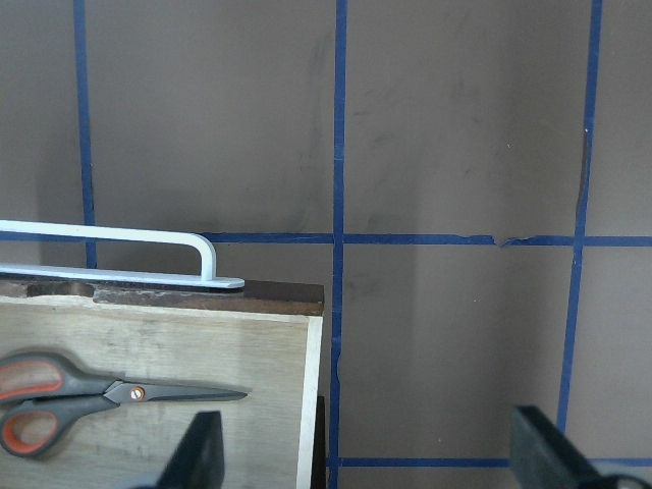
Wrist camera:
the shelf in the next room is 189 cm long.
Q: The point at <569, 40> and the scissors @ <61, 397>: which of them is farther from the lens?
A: The point at <569, 40>
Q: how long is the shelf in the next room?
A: 189 cm
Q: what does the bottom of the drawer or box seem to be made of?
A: it looks like light-coloured wood.
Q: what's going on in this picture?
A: a wooden drawer or box with a white handle is holding a pair of scissors, next to a grey surface marked with a grid of blue lines.
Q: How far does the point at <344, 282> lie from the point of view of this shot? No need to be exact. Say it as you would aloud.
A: Four hundred seventy-one millimetres
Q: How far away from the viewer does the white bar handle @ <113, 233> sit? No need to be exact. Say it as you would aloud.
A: Three hundred nine millimetres
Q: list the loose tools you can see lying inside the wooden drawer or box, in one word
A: scissors
